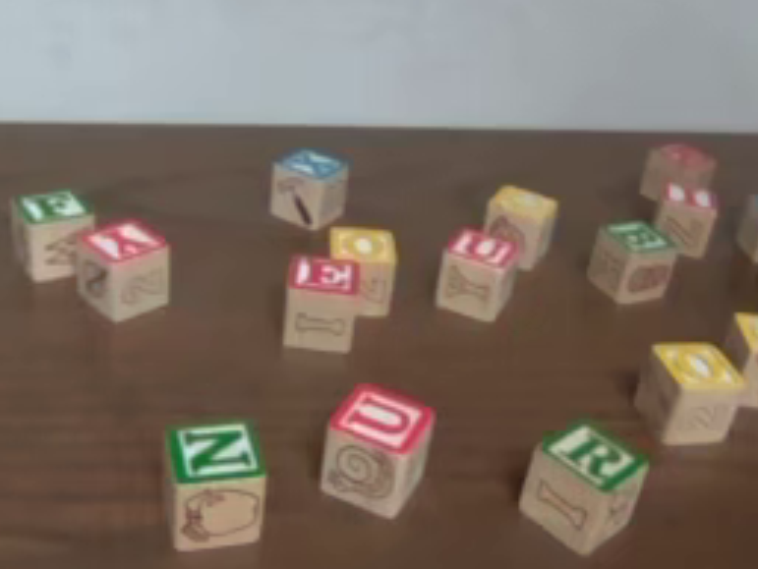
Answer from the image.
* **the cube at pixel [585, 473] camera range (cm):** 32.4
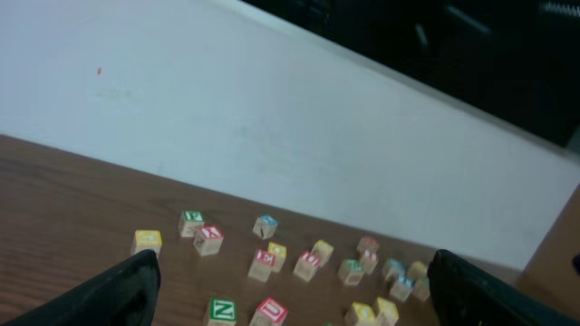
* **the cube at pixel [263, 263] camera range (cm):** 42.3
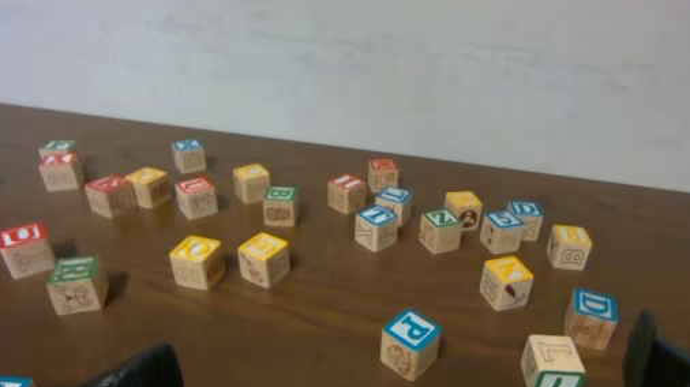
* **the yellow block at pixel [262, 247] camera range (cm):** 36.2
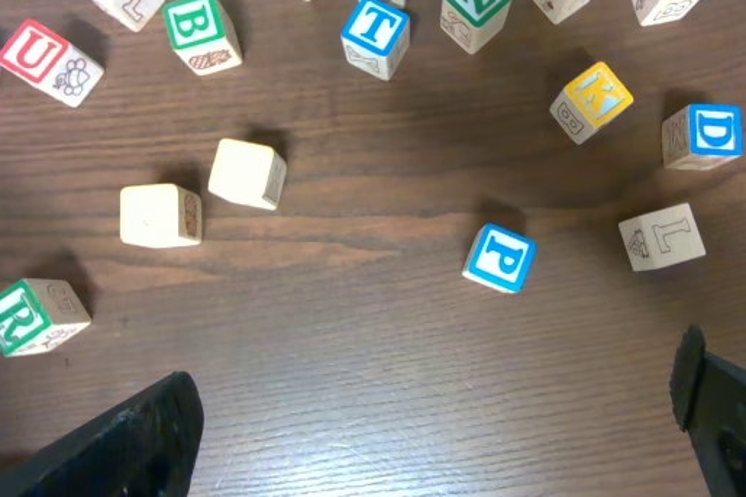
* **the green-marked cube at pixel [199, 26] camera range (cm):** 26.2
